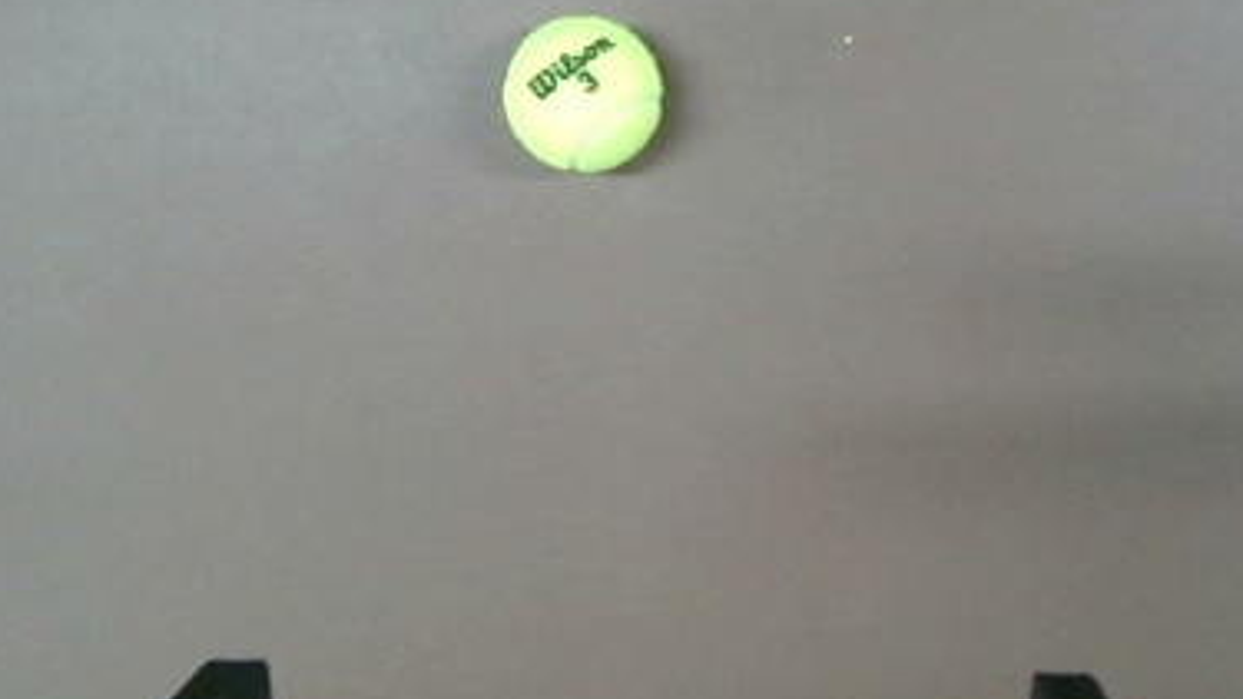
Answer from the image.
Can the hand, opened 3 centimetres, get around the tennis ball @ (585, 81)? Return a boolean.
False
